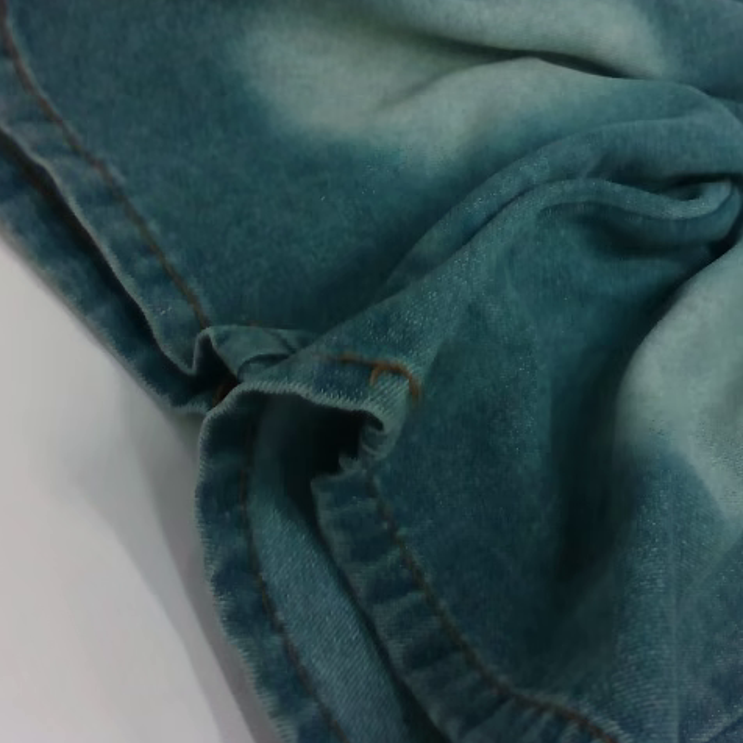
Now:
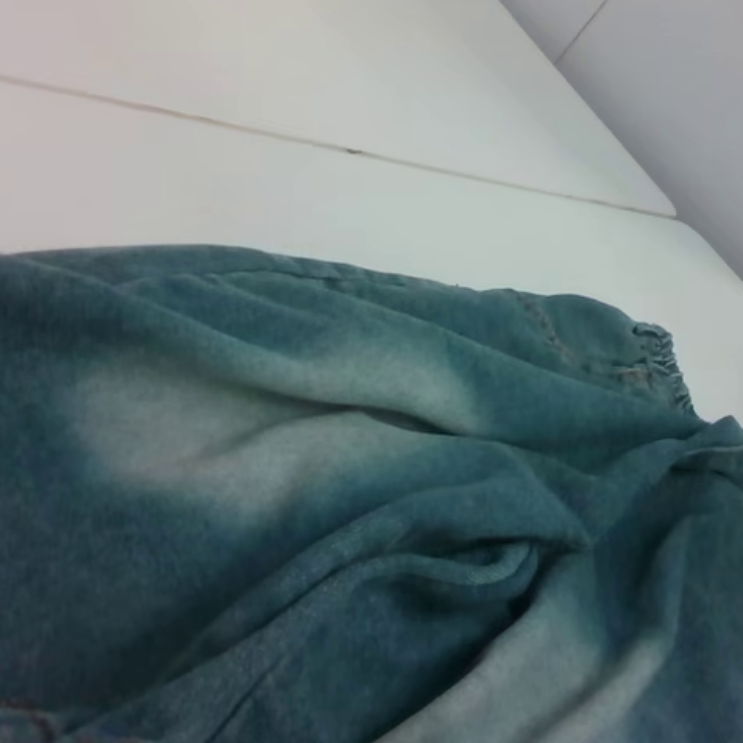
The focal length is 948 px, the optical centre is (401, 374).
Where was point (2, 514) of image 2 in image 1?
[200, 162]
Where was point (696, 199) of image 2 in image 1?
out of view
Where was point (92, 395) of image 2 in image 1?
[264, 48]
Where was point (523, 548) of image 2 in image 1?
[724, 186]
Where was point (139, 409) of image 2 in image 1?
[312, 62]
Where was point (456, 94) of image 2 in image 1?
out of view
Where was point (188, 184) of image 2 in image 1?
out of view
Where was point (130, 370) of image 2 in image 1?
[297, 22]
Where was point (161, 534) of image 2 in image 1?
[353, 182]
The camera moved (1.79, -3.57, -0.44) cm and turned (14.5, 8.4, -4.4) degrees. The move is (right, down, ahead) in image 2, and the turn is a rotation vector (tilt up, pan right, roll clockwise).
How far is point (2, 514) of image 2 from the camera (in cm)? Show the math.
Match in image 1: (200, 162)
Lens distortion: small
Without the rotation = (200, 162) rotated by (-14.5, -8.4, 4.4) degrees = (64, 382)
Shift in y = 382 − 514 = -132 px
Pixels from centre = 382 − 374 = 8 px
Depth = (focal length × move down − pixels from centre × move ahead) ÷ shift = (948 × (-3.57) − 8 × (-0.44)) ÷ (-132) = (-3384.36 − (-3.52)) ÷ (-132) = -3380.84 ÷ (-132) = 25.6 cm
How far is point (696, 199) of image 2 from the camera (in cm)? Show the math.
Match in image 1: out of view, so can't triangulate
Depth by eye ≈ 93.4 cm
